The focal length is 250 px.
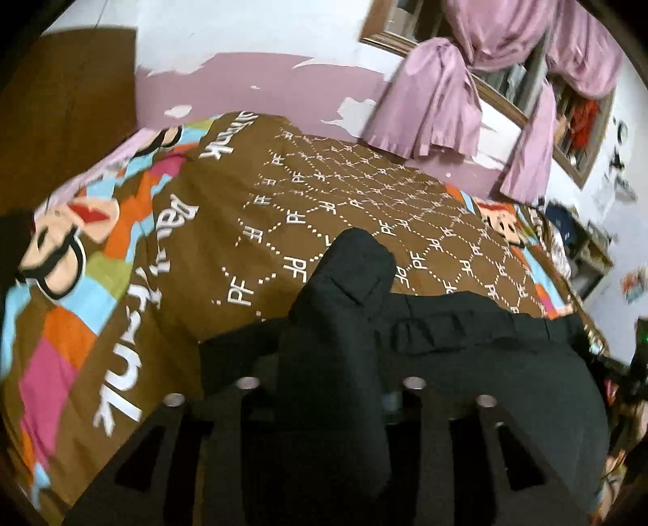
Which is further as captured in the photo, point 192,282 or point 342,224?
point 342,224

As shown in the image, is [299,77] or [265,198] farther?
[299,77]

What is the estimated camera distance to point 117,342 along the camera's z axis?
0.183m

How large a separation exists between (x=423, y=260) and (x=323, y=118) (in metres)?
0.709

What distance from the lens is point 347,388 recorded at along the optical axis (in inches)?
3.19

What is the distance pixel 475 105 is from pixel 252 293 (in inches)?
42.57

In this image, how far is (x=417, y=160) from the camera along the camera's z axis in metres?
0.909

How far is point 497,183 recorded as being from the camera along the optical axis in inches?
38.25

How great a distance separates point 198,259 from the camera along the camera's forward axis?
0.850 ft

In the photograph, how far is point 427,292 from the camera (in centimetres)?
34.4

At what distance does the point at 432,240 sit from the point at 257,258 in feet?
1.036

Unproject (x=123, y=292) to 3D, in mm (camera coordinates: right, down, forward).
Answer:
(-252, 24, 233)

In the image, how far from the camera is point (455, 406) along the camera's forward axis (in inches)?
2.59

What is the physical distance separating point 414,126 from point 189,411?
964 millimetres

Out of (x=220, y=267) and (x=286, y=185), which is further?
(x=286, y=185)

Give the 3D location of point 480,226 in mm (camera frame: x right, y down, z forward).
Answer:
(360, -108, 486)

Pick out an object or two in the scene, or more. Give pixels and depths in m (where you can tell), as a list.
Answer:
- black garment (466, 364)
- bed (251, 259): 0.268 m

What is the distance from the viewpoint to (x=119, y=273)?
0.815 feet
